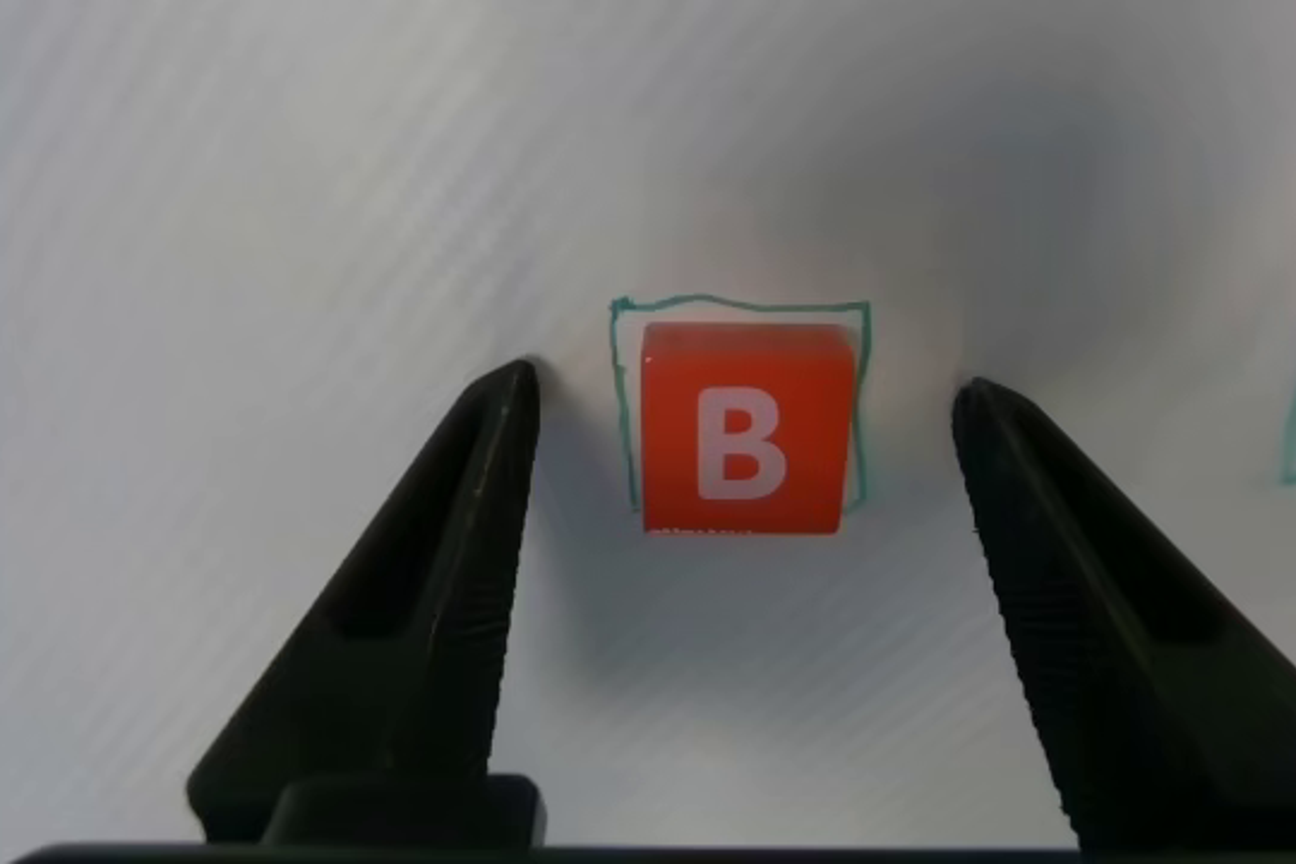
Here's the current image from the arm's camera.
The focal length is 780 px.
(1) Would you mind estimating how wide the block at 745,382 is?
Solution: I'd estimate 3.0 cm.
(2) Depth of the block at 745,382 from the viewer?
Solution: Maybe 10.9 cm.
